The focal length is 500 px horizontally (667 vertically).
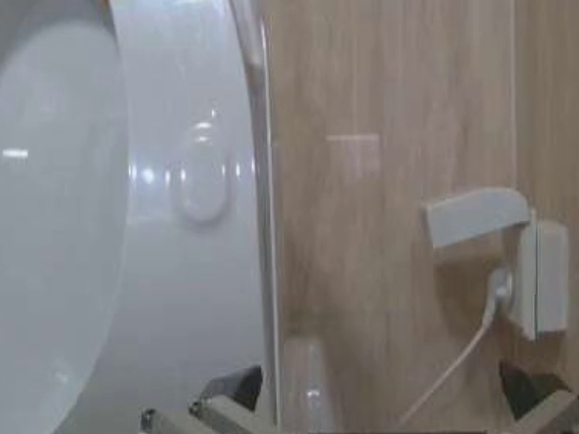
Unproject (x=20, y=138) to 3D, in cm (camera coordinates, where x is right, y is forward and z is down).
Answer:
(-19.7, 40.0, -4.3)

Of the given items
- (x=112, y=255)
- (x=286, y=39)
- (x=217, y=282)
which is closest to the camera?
(x=217, y=282)

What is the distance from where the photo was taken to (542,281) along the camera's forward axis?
51.5cm

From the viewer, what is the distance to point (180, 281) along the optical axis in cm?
29.3

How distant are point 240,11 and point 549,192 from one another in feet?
1.33

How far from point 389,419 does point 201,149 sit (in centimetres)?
44.9

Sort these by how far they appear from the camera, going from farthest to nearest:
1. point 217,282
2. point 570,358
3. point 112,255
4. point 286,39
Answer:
point 286,39, point 570,358, point 112,255, point 217,282

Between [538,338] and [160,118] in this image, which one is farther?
[538,338]

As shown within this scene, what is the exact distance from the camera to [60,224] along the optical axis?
0.39m

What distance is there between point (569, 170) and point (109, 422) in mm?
475

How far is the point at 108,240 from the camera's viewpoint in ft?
1.26

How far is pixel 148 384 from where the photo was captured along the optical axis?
0.947ft

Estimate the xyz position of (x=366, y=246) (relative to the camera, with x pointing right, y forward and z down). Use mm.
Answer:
(102, 645, 28)

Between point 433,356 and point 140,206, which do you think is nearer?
point 140,206

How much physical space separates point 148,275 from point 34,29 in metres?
0.21

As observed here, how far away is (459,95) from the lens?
0.62 m

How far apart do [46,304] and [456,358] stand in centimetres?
47.6

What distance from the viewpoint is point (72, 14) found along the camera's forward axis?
40.9cm

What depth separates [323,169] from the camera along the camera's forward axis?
2.138ft

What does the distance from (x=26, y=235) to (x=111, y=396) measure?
150mm

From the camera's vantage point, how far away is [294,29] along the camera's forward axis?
65.9 cm

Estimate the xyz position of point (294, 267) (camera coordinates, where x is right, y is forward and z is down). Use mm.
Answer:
(8, 670, 50)

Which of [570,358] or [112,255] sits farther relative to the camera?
[570,358]
